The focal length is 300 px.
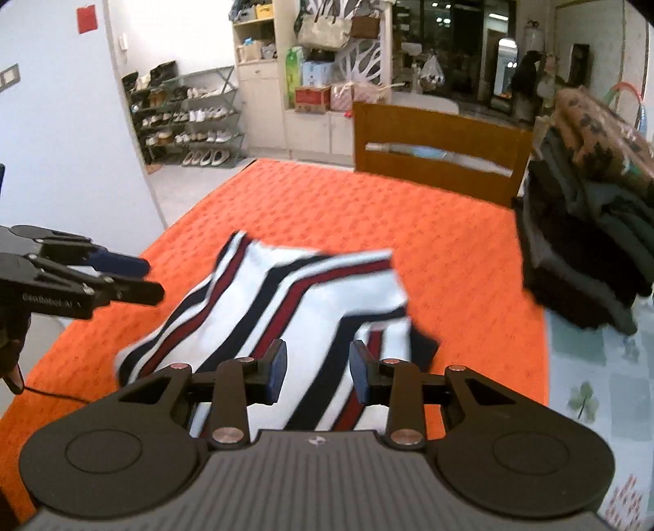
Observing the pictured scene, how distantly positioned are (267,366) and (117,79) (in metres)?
1.81

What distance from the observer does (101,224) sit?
1337 millimetres

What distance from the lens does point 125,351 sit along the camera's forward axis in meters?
0.24

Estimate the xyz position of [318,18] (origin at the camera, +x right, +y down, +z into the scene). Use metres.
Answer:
(-0.014, -2.059, 1.802)

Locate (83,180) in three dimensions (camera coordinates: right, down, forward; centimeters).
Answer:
(-120.1, -48.0, 114.4)

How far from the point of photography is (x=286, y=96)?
7.317ft

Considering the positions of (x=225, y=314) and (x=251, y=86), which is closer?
(x=225, y=314)

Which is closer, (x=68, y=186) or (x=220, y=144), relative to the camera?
(x=68, y=186)

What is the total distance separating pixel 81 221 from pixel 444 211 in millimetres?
1631

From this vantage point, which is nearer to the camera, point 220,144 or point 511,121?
point 220,144

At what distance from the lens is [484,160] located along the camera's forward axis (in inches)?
22.86

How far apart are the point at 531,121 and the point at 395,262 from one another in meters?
4.79

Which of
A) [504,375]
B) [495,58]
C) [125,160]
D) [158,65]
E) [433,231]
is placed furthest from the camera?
[495,58]

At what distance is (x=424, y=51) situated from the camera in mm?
2631

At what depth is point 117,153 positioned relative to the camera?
1.29 m

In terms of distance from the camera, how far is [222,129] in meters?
2.52

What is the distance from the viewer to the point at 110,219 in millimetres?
1393

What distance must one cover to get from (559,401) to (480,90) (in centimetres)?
490.0

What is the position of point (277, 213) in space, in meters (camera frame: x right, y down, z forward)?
(-0.067, -0.098, 0.478)

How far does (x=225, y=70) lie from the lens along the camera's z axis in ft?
7.08

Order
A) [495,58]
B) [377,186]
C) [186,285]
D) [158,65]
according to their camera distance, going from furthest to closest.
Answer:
1. [495,58]
2. [158,65]
3. [377,186]
4. [186,285]

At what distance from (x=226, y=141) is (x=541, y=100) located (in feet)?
14.03

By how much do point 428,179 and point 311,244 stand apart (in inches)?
15.90
